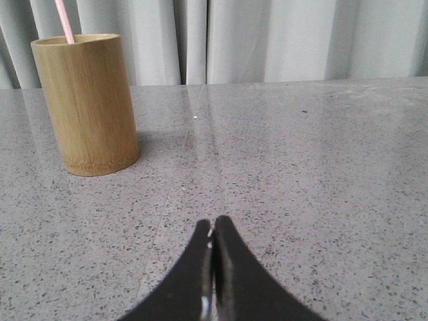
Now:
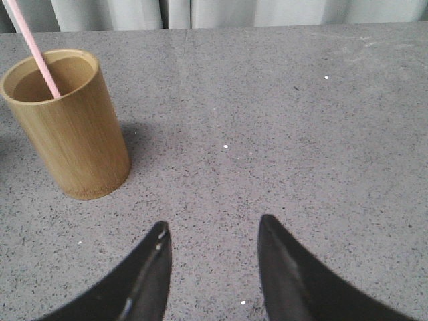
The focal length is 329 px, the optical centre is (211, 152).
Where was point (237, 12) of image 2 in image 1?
[247, 71]
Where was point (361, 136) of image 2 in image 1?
[373, 136]
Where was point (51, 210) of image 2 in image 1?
[52, 183]
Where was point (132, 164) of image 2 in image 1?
[140, 154]
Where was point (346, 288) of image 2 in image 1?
on the gripper
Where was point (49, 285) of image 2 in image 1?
[35, 234]
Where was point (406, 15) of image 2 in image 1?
[403, 70]
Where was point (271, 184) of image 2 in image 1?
[283, 166]
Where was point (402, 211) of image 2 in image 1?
out of view
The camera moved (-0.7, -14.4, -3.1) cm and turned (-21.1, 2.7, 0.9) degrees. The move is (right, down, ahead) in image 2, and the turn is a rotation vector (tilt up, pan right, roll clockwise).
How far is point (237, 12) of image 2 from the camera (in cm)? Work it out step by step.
In image 1: (247, 71)
Lens distortion: small
Without the rotation = (247, 71) rotated by (21.1, -2.7, -0.9) degrees = (234, -78)
Disparity in y = -78 - 12 = -90 px
Pixels from centre = -78 - 152 = -230 px
Depth = (focal length * move down - pixels from centre * move ahead) / disparity = (329 * (-14.4) - (-230) * (-3.1)) / (-90) = (-4737.6 - 713) / (-90) = -5450.6 / (-90) = 60.6 cm
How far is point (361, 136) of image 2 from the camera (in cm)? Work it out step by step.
In image 1: (373, 136)
Lens distortion: small
Without the rotation = (373, 136) rotated by (21.1, -2.7, -0.9) degrees = (367, 5)
Disparity in y = 5 - 136 = -131 px
Pixels from centre = 5 - 152 = -147 px
Depth = (focal length * move down - pixels from centre * move ahead) / disparity = (329 * (-14.4) - (-147) * (-3.1)) / (-131) = (-4737.6 - 455.7) / (-131) = -5193.3 / (-131) = 39.6 cm
